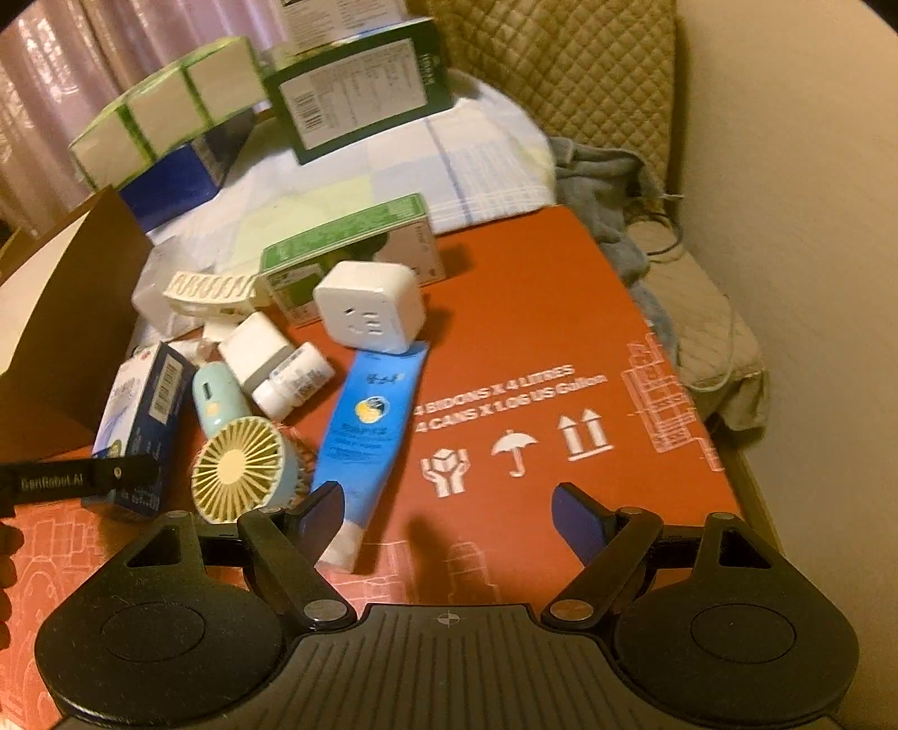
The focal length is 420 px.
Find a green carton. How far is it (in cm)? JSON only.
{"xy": [348, 242], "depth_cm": 24.4}
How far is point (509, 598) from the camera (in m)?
0.175
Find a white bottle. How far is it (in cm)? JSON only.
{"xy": [292, 379], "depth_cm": 23.3}
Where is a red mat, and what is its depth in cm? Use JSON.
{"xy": [532, 315], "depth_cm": 25.7}
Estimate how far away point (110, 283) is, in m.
0.303
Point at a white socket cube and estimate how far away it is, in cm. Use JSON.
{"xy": [371, 312], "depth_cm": 23.1}
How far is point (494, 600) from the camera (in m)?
0.176
